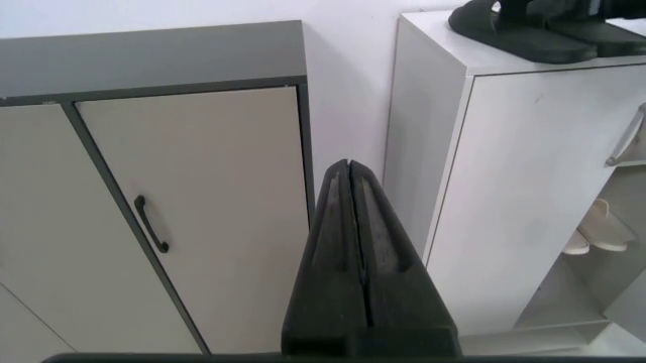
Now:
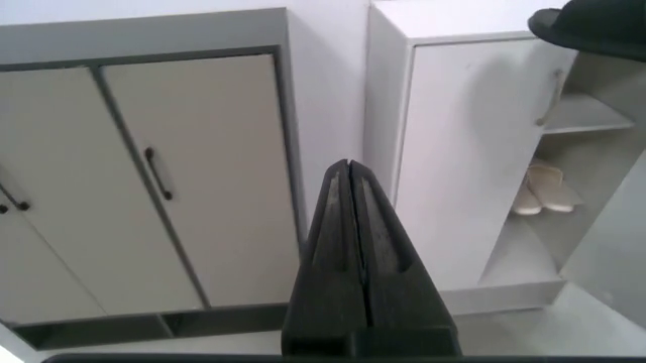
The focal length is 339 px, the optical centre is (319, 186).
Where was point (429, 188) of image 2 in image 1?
[472, 233]
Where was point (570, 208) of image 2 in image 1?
[624, 246]
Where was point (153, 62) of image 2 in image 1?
[144, 95]
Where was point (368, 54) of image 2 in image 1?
[396, 73]
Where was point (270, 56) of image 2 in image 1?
[293, 89]
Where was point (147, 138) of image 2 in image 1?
[138, 185]
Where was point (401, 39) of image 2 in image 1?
[455, 66]
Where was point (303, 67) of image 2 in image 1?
[319, 86]
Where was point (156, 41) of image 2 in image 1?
[148, 66]
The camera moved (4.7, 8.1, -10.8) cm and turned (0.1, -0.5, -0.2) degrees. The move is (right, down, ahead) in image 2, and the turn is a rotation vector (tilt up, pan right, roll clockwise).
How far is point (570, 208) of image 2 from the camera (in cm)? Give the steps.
Same point in image 1: (624, 246)
Lens distortion: small
Without the rotation = (624, 246) rotated by (-0.1, 0.5, 0.2) degrees = (629, 248)
Parallax in x = 629 − 570 = 59 px
Pixels from centre = 629 − 319 = 310 px
Depth = (focal length × move right − pixels from centre × move ahead) / parallax = (339 × 4.7 − 310 × (-10.8)) / 59 = (1593.3 − (-3348)) / 59 = 4941.3 / 59 = 83.8 cm
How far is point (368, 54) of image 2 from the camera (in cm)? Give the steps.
Same point in image 1: (396, 73)
Lens distortion: small
Without the rotation = (396, 73) rotated by (-0.1, 0.5, 0.2) degrees = (399, 74)
Parallax in x = 399 − 368 = 31 px
Pixels from centre = 399 − 319 = 80 px
Depth = (focal length × move right − pixels from centre × move ahead) / parallax = (339 × 4.7 − 80 × (-10.8)) / 31 = (1593.3 − (-864)) / 31 = 2457.3 / 31 = 79.3 cm
